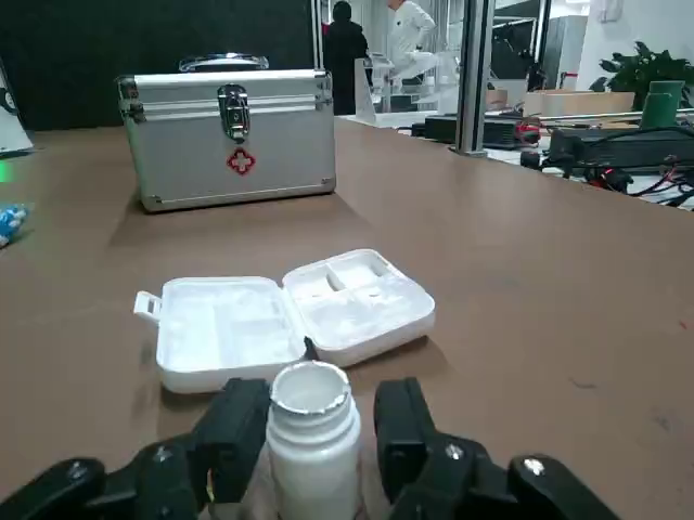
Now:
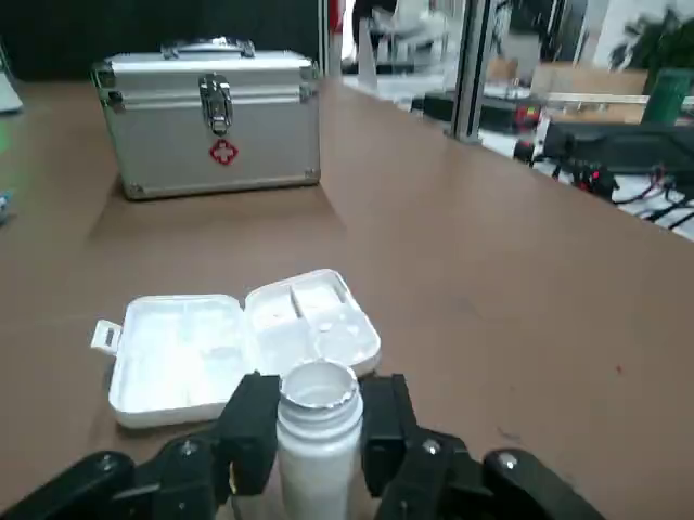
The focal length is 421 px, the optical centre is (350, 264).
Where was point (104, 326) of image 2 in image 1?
[144, 297]
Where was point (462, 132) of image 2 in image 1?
[467, 146]
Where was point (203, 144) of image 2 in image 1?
[221, 154]
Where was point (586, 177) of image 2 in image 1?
[598, 175]
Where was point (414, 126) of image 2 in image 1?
[418, 145]
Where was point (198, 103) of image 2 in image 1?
[217, 113]
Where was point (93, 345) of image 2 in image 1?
[136, 311]
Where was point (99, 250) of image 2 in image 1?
[122, 253]
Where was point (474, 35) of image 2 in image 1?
[473, 55]
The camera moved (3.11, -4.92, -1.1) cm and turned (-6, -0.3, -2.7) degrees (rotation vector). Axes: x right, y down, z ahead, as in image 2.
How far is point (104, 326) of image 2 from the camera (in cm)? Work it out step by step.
In image 1: (144, 297)
Lens distortion: small
Corrected for the turn = (144, 297) rotated by (6, 0.3, 2.7) degrees = (147, 243)
Shift in y = 243 - 326 = -83 px
Pixels from centre = 243 - 264 = -21 px
Depth = (focal length × move down - pixels from centre × move ahead) / shift = (421 × (-4.92) - (-21) × (-1.1)) / (-83) = (-2071.32 - 23.1) / (-83) = -2094.42 / (-83) = 25.2 cm
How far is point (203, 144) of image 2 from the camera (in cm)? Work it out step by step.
In image 1: (221, 154)
Lens distortion: small
Corrected for the turn = (221, 154) rotated by (6, 0.3, 2.7) degrees = (226, 99)
Shift in y = 99 - 144 = -45 px
Pixels from centre = 99 - 264 = -165 px
Depth = (focal length × move down - pixels from centre × move ahead) / shift = (421 × (-4.92) - (-165) × (-1.1)) / (-45) = (-2071.32 - 181.5) / (-45) = -2252.82 / (-45) = 50.1 cm
